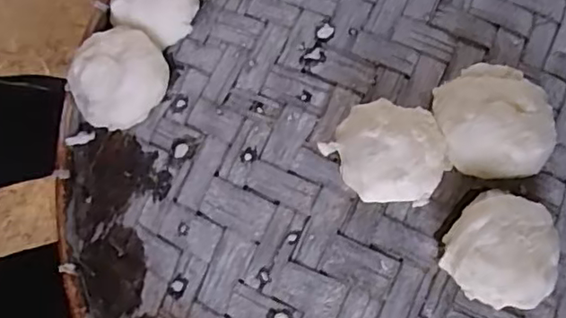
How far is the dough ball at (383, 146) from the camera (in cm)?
45.2
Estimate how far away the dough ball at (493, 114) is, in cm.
45.9
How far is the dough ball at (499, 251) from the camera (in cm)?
43.2
